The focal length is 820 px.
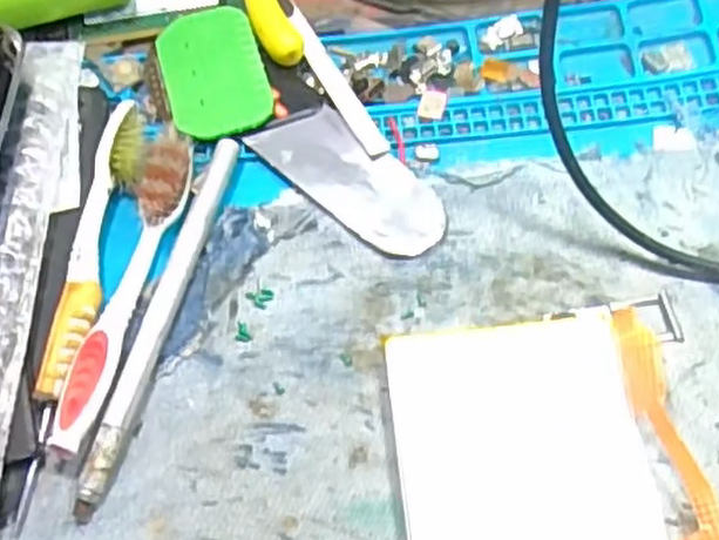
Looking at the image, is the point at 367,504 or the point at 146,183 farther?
the point at 146,183

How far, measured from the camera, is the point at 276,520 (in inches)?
8.69

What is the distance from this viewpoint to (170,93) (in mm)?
285

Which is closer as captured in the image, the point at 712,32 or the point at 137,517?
the point at 137,517

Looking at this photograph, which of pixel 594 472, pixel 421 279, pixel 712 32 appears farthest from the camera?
pixel 712 32

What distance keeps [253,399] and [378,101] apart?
0.115 m

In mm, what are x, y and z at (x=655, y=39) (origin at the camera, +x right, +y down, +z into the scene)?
(104, -81, 289)

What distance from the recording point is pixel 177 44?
296mm

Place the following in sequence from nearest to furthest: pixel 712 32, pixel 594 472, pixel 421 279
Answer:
pixel 594 472
pixel 421 279
pixel 712 32

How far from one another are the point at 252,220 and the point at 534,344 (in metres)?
0.097

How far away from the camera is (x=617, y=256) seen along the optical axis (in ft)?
0.832

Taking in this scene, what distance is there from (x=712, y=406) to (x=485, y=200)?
9.1 cm

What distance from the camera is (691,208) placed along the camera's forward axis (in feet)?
0.851

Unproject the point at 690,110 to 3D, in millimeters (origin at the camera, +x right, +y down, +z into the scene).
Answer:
(110, -53, 273)

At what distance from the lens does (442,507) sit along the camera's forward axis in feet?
0.705

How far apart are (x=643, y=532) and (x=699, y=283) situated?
7.9 cm

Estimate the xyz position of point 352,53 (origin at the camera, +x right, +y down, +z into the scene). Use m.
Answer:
(-0.003, -0.079, 0.298)

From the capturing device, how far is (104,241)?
0.876ft

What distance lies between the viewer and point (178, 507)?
22.4 centimetres

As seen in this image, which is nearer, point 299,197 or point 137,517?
point 137,517

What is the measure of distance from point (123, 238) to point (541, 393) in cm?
14.3

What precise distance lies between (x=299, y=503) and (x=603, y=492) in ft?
0.267

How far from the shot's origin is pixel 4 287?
9.54 inches
